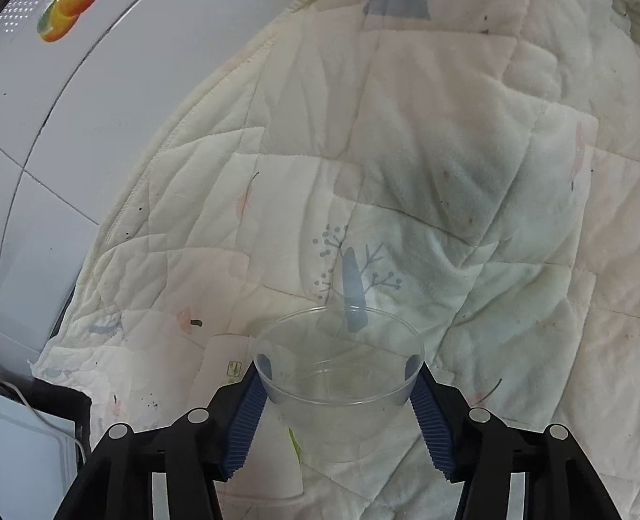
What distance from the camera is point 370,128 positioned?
0.361 feet

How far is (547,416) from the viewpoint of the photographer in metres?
0.085

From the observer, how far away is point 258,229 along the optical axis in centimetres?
17.1

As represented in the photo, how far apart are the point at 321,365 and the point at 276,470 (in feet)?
0.238

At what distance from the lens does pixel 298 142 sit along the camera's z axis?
14.1cm

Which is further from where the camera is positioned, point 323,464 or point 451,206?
point 323,464

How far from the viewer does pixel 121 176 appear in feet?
0.581

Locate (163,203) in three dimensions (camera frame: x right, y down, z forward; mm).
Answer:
(-104, -40, 169)

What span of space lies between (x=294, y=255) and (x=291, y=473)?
0.128 metres

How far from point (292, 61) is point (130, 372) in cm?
33.5

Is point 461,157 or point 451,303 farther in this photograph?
point 451,303

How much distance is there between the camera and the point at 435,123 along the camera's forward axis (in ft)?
0.285

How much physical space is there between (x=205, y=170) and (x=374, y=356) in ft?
0.473

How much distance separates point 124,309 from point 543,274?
31.5cm

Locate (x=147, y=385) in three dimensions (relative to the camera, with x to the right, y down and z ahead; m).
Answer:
(-0.183, 0.125, 0.241)

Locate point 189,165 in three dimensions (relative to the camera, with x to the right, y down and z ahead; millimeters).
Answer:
(-80, -59, 158)

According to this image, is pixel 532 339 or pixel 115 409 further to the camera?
pixel 115 409

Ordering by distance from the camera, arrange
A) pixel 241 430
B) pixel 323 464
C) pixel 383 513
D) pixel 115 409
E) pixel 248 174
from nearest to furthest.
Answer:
pixel 241 430 → pixel 383 513 → pixel 323 464 → pixel 248 174 → pixel 115 409

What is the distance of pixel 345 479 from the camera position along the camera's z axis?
0.118 metres

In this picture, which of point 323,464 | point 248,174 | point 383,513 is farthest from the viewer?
point 248,174

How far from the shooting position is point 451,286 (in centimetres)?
12.2

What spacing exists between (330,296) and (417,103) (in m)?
0.108

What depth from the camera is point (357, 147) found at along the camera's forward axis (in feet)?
0.392
